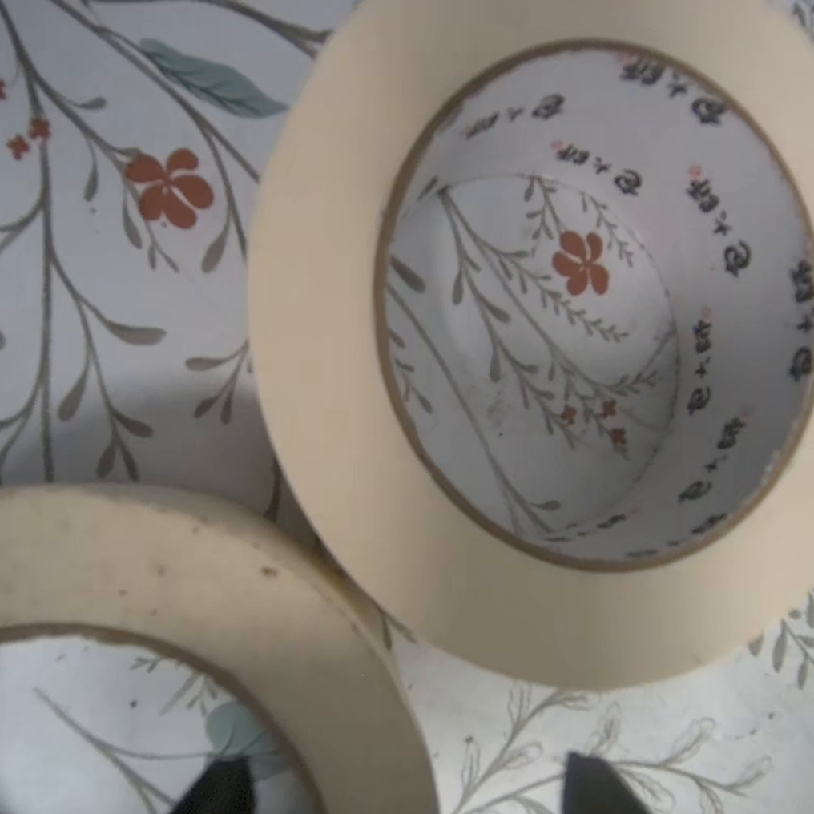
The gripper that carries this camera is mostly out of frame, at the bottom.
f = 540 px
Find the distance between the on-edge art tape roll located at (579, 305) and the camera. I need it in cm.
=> 12.5
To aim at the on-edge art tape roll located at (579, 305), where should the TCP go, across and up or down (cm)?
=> right 4.2, up 6.5
